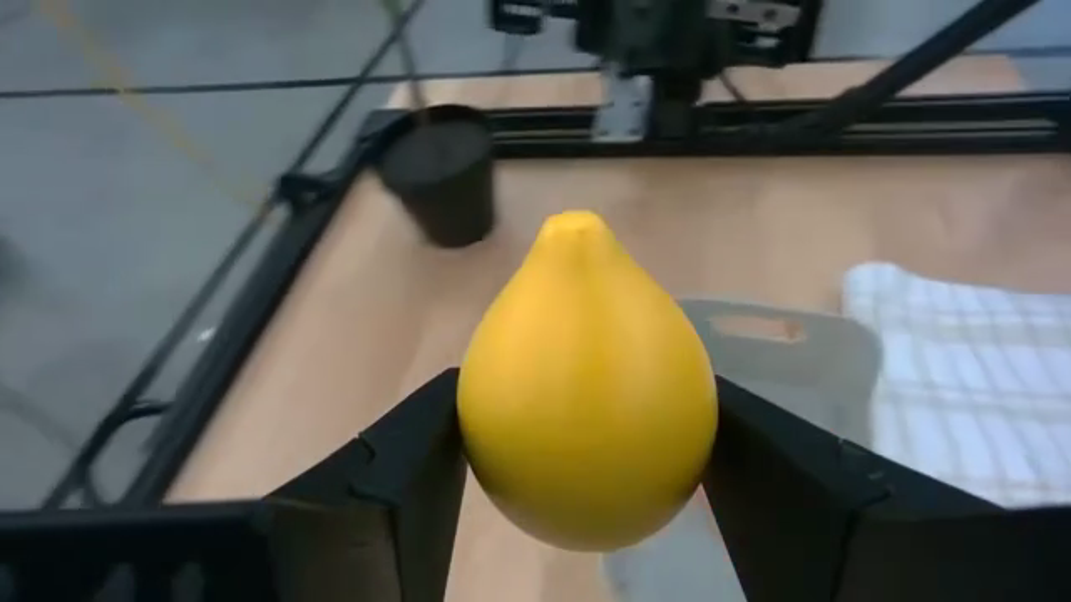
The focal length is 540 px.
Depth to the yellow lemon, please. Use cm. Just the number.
7.3
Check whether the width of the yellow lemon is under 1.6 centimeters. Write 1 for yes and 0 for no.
0
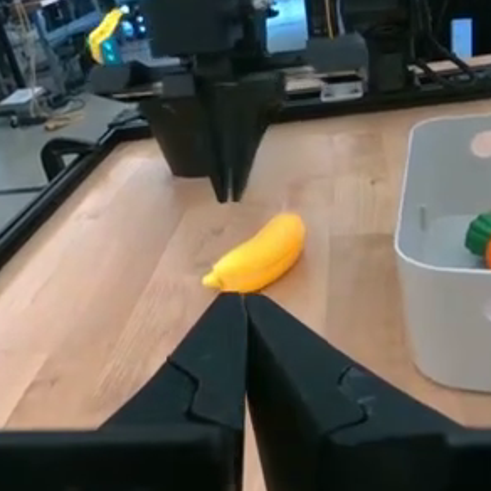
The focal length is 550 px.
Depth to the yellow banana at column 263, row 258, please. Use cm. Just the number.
38.6
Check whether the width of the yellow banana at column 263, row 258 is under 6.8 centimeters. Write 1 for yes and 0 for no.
1
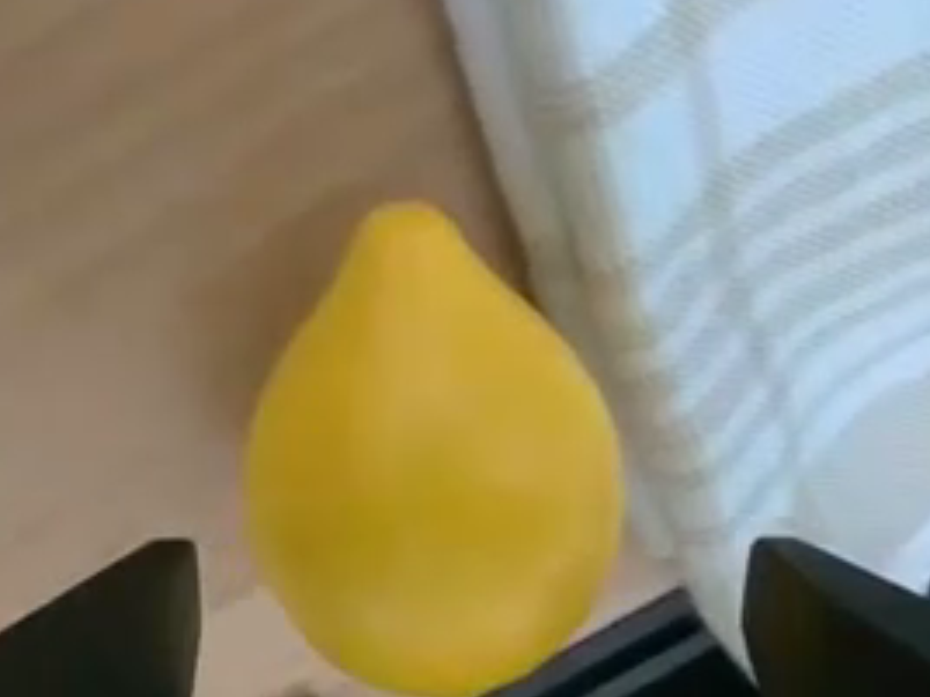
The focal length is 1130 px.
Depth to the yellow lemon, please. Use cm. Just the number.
10.9
